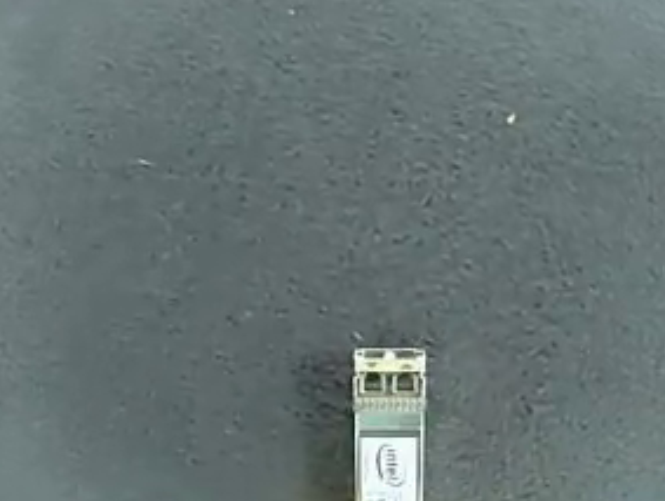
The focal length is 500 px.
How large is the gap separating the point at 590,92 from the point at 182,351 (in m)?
0.116

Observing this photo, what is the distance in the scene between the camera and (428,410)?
97mm

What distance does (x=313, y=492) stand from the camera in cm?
9.4

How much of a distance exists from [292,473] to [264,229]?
5.2 centimetres

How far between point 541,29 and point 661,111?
39 mm

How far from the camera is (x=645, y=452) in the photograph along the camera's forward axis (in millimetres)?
91

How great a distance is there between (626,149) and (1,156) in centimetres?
16.6

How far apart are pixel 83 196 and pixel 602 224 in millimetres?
124

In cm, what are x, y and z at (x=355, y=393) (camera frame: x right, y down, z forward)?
(0.4, 2.8, 9.2)

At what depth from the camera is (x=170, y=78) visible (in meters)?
0.117

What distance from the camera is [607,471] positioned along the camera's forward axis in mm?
90

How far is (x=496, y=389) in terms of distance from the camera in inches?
3.79

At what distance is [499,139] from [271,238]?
0.184 feet

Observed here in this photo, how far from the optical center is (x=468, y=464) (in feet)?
0.306

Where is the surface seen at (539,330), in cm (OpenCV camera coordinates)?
(4.4, 1.6, 9.9)

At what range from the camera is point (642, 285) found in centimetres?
9.9

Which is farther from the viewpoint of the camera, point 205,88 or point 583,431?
point 205,88

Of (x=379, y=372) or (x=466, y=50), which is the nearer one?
(x=379, y=372)

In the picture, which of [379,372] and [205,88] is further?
[205,88]

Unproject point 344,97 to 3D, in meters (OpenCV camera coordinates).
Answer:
(0.002, -0.036, 0.113)

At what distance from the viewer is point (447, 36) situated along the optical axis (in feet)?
0.378
